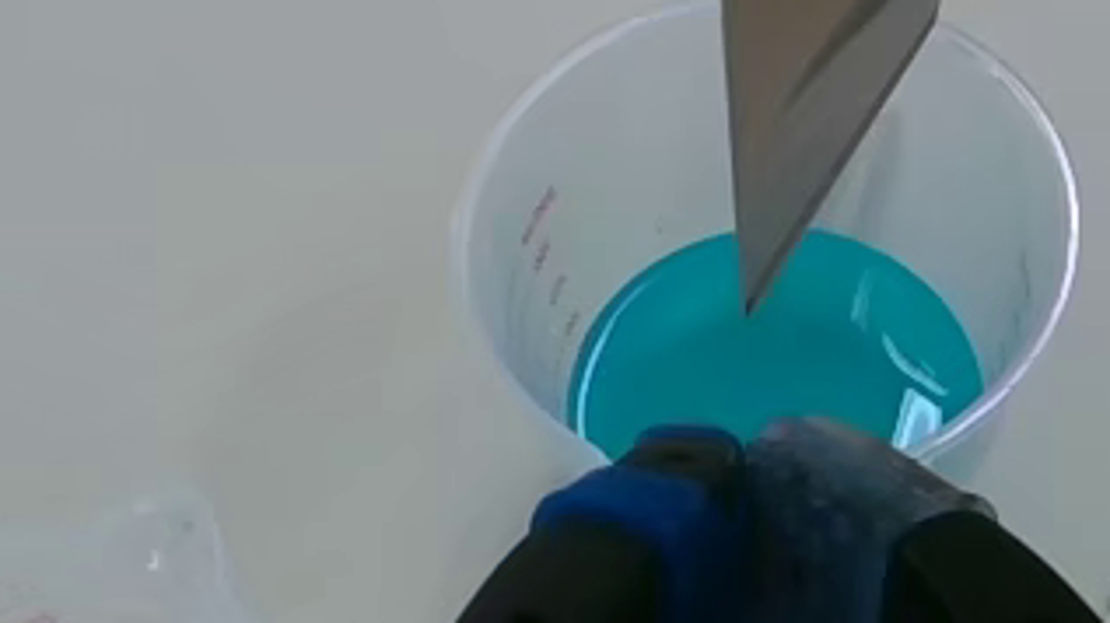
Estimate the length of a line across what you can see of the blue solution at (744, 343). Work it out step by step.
Real span ≈ 7.3 cm
Edges: (584, 349), (965, 335)
Span in the image = sqrt((965 - 584)^2 + (349 - 335)^2) = 381 px
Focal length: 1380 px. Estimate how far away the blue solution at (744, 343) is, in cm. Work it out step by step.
Depth = focal length * real span / span in the image = 1380 * 7.3 / 381 = 26.4 cm
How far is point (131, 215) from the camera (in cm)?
33.0
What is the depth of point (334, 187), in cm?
32.7
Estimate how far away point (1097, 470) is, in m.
0.271
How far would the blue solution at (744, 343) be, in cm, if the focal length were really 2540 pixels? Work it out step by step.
Depth = focal length * real span / span in the image = 2540 * 7.3 / 381 = 48.7 cm
